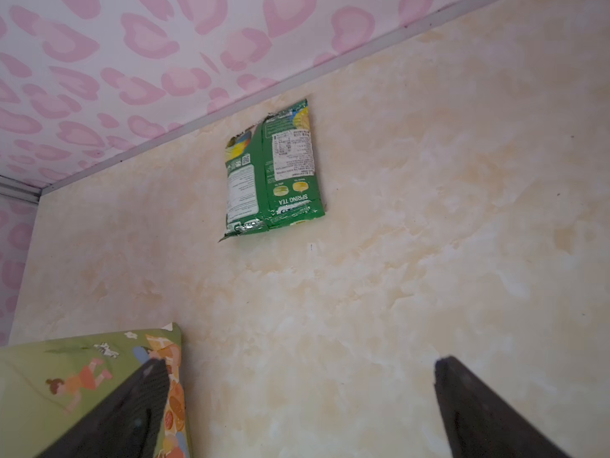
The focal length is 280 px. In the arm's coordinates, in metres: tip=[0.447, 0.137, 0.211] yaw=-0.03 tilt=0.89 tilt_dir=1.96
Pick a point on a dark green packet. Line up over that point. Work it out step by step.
Dark green packet: pixel (274, 169)
Going straight down, the gripper lands at: (391, 334)
Gap right in the picture ≈ -0.111 m
Gap up in the picture ≈ 0.169 m
Picture right, in the arm's axes = (cos(yaw), sin(yaw)) = (cos(-0.03), sin(-0.03)) = (1.000, -0.030)
Picture up, in the arm's axes = (-sin(yaw), cos(yaw)) = (0.030, 1.000)
Move = gap right · picture right + gap up · picture up = -0.111 · (1.000, -0.030) + 0.169 · (0.030, 1.000) = (-0.106, 0.172) m
Target = tip + move = (0.447, 0.137) + (-0.106, 0.172) = (0.341, 0.309) m
Distance to move = √((-0.106)² + 0.172²) = 0.202 m
Lined up already (within 0.02 m)? 0.202 ≥ 0.02, so no
